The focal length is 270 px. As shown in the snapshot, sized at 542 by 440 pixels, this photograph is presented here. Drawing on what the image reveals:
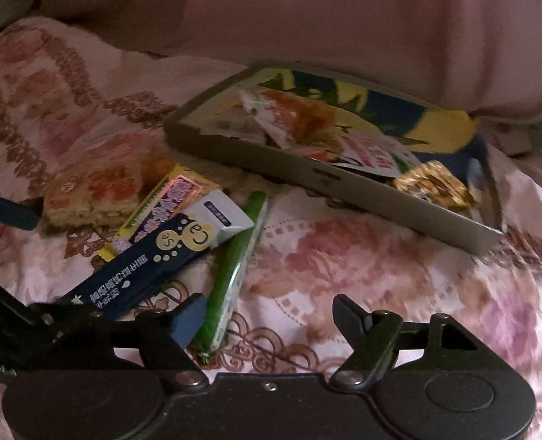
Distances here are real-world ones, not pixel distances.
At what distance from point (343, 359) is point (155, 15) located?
0.865 metres

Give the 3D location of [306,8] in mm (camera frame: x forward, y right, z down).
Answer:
(440, 74, -443)

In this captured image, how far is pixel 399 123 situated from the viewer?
1.137 ft

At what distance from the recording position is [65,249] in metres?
0.186

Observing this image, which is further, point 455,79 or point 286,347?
point 455,79

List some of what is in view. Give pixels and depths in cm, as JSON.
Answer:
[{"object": "dark blue stick pack", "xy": [146, 270], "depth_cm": 16.7}, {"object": "shallow printed cardboard box", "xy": [303, 168], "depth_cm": 22.8}, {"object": "green stick", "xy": [237, 267], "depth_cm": 18.0}, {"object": "gold-wrapped sweet", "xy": [434, 186], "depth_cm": 23.2}, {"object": "yellow stick pack", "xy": [164, 205], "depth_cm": 20.5}]

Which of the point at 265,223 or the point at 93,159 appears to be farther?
the point at 93,159

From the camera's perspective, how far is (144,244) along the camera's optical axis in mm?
175

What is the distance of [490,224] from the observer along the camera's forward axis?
195mm

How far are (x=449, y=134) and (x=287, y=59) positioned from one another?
0.355m

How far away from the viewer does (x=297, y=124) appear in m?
0.251

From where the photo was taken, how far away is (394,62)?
1.333 ft

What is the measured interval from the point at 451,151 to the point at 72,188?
44.7cm

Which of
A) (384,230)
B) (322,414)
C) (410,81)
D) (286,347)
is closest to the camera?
(322,414)

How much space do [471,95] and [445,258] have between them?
360mm

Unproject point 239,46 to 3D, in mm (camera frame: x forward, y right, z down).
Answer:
(536, -72, -401)

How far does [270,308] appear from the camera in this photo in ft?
0.568

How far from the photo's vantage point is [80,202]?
0.199 metres
